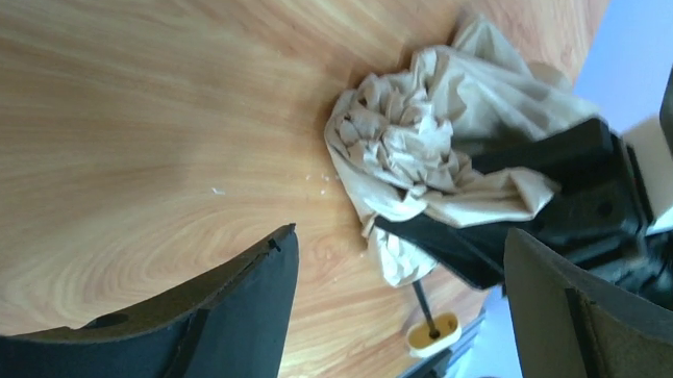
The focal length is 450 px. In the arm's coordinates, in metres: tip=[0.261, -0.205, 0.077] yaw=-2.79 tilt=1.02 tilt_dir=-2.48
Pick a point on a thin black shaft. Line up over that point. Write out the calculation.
Thin black shaft: at (434, 333)
Where the gripper would land: (248, 166)
Error right in the picture ≈ 0.145 m
Error up in the picture ≈ -0.264 m
Picture right, in the arm's axes = (cos(yaw), sin(yaw)) = (cos(-2.79), sin(-2.79)) = (-0.939, -0.344)
Picture up, in the arm's axes = (-sin(yaw), cos(yaw)) = (0.344, -0.939)
Move = error right * picture right + error up * picture up = 0.145 * (-0.939, -0.344) + (-0.264) * (0.344, -0.939) = (-0.227, 0.198) m
New position = tip + move = (0.261, -0.205) + (-0.227, 0.198) = (0.034, -0.007) m
Distance to move = sqrt((-0.227)^2 + 0.198^2) = 0.301 m
Lined up before moving (within 0.02 m)? 0.301 >= 0.02, so no
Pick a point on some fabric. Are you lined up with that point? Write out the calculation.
Fabric: at (475, 102)
Where the gripper would land: (248, 166)
Error right in the picture ≈ 0.122 m
Error up in the picture ≈ -0.009 m (measured in the arm's xy plane; from this camera angle, the point appears above the landing spot)
Picture right, in the arm's axes = (cos(yaw), sin(yaw)) = (cos(-2.79), sin(-2.79)) = (-0.939, -0.344)
Picture up, in the arm's axes = (-sin(yaw), cos(yaw)) = (0.344, -0.939)
Move = error right * picture right + error up * picture up = 0.122 * (-0.939, -0.344) + (-0.009) * (0.344, -0.939) = (-0.118, -0.034) m
New position = tip + move = (0.261, -0.205) + (-0.118, -0.034) = (0.143, -0.239) m
Distance to move = sqrt((-0.118)^2 + (-0.034)^2) = 0.123 m
Lined up (within 0.02 m)? 0.123 >= 0.02, so no
